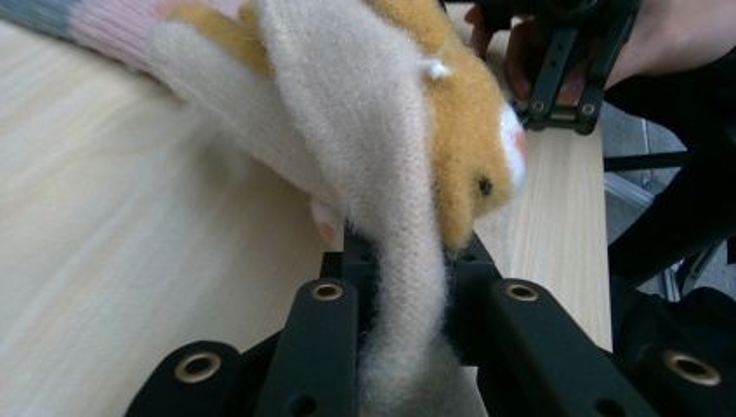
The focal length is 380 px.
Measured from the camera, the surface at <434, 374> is 8.0 cm away.
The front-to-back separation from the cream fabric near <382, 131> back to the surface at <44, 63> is 8.2 cm.
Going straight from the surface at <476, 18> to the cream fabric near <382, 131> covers 21.0 cm.
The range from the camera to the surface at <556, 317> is 6.6 cm.
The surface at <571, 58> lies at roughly 19.2 cm from the camera.
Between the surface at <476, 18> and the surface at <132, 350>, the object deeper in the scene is the surface at <476, 18>.
